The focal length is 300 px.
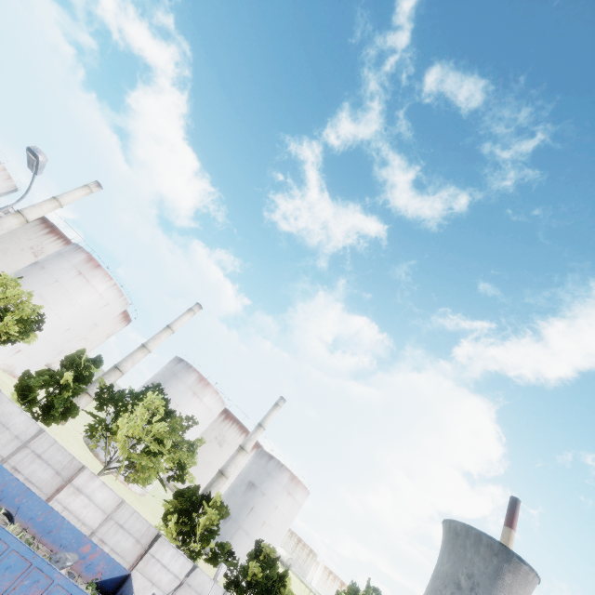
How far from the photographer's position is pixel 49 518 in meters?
13.8

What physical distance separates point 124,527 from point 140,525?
89 centimetres

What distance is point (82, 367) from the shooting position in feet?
73.2

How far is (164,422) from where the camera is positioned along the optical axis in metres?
20.8

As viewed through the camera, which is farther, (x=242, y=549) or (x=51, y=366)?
(x=51, y=366)

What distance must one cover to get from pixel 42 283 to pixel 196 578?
137 feet

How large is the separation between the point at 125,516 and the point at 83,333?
37.5 m

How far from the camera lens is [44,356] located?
42.4 meters

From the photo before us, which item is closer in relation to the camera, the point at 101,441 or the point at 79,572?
the point at 79,572

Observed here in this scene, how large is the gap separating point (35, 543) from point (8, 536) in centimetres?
432

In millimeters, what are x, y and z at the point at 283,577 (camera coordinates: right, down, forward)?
(-1155, 22465, 23844)

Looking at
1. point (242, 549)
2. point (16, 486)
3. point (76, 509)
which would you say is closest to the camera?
point (16, 486)

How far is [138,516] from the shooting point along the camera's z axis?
697 inches

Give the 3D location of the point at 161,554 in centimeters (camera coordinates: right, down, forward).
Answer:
(-812, 1532, 1773)

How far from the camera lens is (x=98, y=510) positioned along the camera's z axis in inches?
661

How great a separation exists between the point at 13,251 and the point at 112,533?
3199 inches

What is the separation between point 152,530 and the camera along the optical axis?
17.9 m

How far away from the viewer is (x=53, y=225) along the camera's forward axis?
7581 cm

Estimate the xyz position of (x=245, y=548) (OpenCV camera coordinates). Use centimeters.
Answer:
(-826, 4026, 4762)

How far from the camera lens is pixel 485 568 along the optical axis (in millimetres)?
78688

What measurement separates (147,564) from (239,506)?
39274 millimetres

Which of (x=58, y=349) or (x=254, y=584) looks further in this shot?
(x=58, y=349)

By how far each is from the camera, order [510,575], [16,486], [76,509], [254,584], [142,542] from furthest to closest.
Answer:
[510,575]
[254,584]
[142,542]
[76,509]
[16,486]
